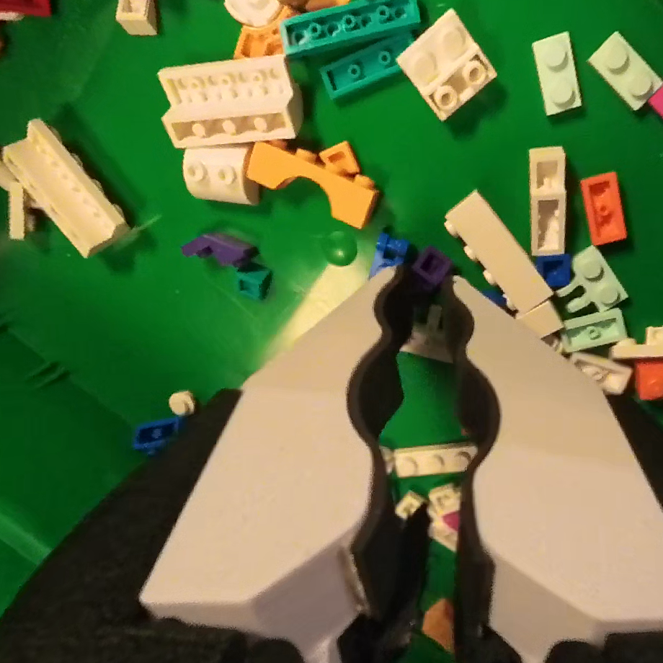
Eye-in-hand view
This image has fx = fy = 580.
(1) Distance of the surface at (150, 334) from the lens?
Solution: 187 millimetres.
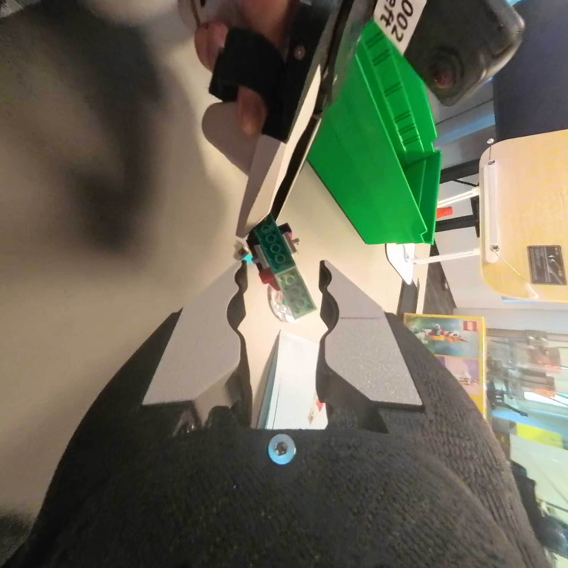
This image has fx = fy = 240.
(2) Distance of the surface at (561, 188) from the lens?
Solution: 413 millimetres.
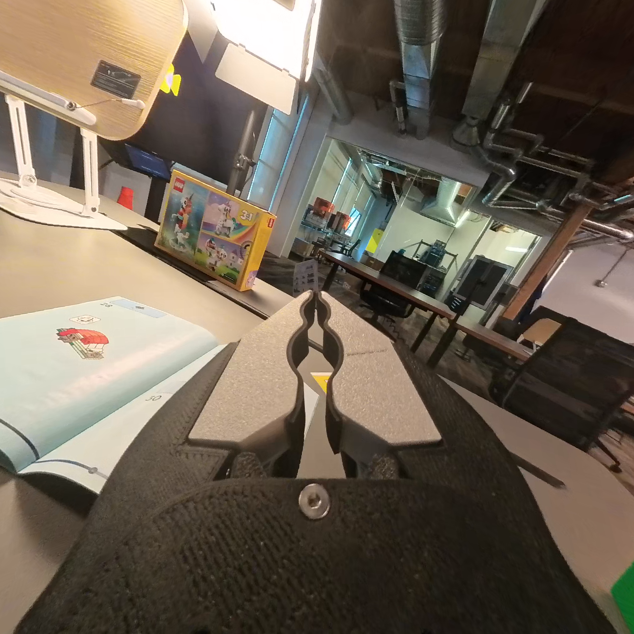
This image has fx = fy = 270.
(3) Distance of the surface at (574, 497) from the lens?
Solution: 301 millimetres.
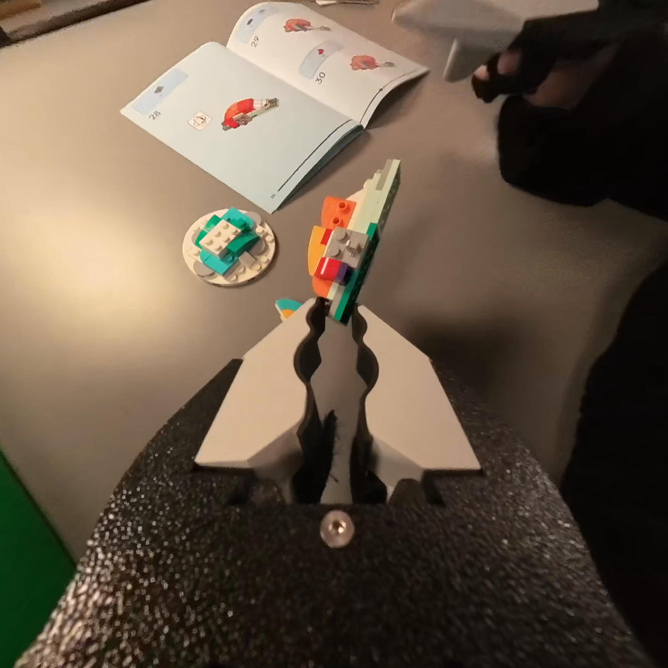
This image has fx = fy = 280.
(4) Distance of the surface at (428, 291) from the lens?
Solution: 204 millimetres.
